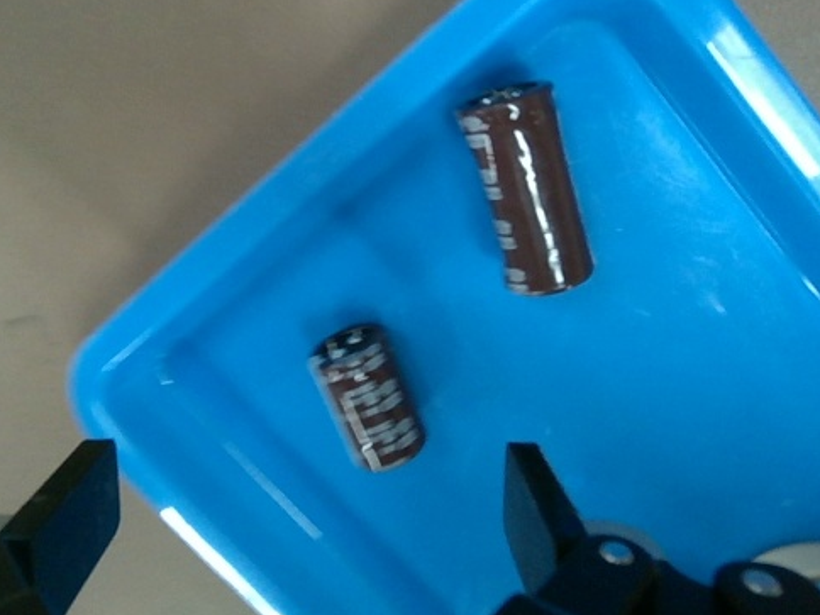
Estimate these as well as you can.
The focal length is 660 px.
To set a sponge in the opposite half of the image from the part of the blue tray near [698, 390], should the robot put it in the left or right half?
left
If you stood behind the camera looking the way it points, which hand would be on the side of the blue tray near [698, 390]: left or right?
right
Are both of these false from the camera's view: 'the dark cylindrical capacitor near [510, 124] is right of the gripper' and 'the gripper is left of the dark cylindrical capacitor'?
no
